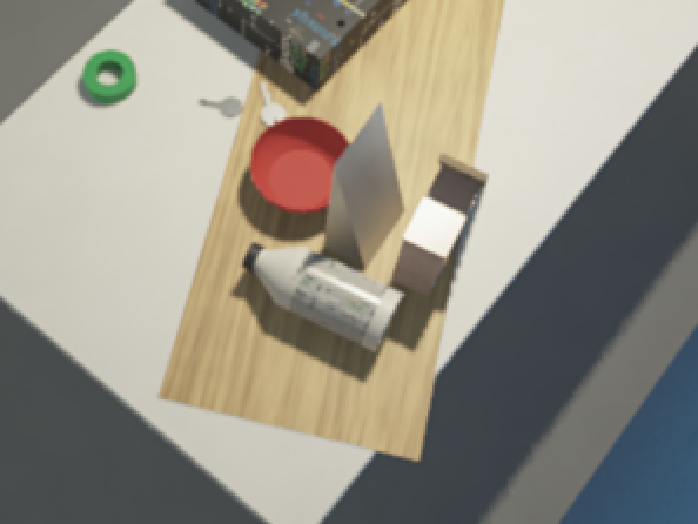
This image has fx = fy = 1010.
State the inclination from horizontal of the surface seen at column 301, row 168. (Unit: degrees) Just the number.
0
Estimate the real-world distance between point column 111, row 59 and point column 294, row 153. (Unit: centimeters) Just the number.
23.8
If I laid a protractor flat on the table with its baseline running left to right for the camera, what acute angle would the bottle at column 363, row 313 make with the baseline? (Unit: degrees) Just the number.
26
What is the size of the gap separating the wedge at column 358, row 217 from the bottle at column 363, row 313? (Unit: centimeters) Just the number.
2.2
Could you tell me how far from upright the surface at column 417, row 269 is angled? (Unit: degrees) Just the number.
0
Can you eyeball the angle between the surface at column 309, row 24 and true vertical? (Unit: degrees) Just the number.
90
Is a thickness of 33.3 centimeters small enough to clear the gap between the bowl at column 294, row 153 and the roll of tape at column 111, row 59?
no
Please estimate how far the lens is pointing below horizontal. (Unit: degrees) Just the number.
67
